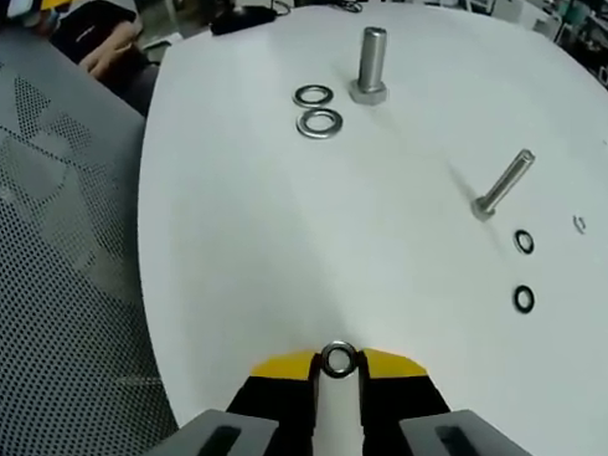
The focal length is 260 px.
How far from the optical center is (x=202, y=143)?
7.98 inches

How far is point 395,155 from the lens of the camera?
17.7 centimetres

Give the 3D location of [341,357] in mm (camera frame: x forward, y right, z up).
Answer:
(121, 18, -66)

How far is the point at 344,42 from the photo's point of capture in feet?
0.90

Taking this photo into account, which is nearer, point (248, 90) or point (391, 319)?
point (391, 319)

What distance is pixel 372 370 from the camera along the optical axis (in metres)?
0.09

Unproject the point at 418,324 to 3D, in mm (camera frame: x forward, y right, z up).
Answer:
(124, 61, -52)

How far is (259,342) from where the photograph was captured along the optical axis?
0.423ft

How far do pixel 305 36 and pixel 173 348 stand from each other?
1.237 ft

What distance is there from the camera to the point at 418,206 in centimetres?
15.6

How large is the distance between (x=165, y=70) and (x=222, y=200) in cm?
29.4

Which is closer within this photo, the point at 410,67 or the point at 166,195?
the point at 166,195

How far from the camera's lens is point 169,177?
190mm

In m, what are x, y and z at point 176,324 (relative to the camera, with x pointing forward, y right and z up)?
(0.137, -0.077, -0.057)

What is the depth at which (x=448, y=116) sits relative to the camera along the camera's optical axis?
196mm

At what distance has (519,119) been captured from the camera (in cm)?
19.5

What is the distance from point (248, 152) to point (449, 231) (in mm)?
152

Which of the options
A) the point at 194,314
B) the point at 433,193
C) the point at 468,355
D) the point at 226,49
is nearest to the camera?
the point at 468,355

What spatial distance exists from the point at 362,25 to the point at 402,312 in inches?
15.80

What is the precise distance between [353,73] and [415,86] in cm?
6.4

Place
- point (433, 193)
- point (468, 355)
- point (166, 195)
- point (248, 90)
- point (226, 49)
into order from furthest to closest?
point (226, 49)
point (248, 90)
point (166, 195)
point (433, 193)
point (468, 355)

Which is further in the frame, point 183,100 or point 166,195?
point 183,100

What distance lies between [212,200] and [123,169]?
0.399 feet
